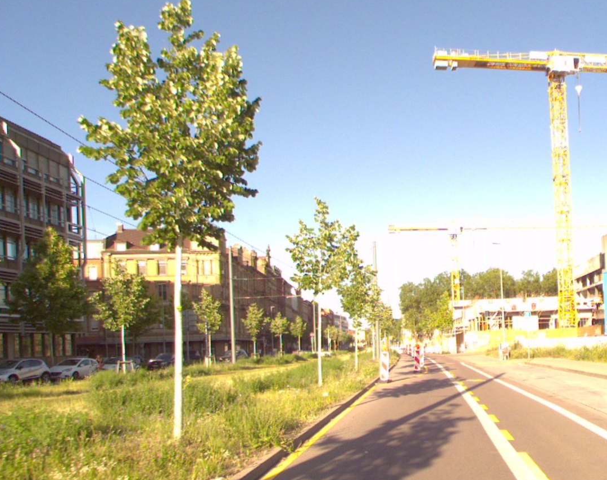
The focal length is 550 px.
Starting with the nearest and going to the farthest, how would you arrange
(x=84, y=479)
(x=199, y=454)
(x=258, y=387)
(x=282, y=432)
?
1. (x=84, y=479)
2. (x=199, y=454)
3. (x=282, y=432)
4. (x=258, y=387)

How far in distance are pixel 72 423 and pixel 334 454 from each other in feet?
12.2

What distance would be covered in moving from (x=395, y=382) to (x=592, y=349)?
1432 cm

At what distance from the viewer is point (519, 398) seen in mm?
13237

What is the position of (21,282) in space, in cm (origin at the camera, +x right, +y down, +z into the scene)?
(-1839, 334, 4318)

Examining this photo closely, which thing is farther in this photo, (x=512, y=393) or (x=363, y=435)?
(x=512, y=393)

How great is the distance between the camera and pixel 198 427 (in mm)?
8330

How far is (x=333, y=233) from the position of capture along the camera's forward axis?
1934cm

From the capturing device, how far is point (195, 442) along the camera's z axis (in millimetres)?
7396

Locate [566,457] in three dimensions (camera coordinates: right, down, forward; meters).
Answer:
(3.36, 2.73, 6.18)

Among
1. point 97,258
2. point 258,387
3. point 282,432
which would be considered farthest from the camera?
point 97,258

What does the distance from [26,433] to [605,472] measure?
7646 millimetres

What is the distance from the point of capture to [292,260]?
18.5 meters

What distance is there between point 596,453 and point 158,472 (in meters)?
5.38

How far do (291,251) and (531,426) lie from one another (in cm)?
1139

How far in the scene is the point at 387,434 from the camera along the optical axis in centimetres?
874

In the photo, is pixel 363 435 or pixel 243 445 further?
pixel 363 435

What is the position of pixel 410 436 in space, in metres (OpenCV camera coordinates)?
(1.72, 3.12, 8.41)

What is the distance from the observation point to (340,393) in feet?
49.0

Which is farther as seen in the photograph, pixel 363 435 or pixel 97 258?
pixel 97 258

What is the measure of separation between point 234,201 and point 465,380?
51.3 ft

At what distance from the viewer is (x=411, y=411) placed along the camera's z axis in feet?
37.6

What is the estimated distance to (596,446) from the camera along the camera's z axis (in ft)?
22.2
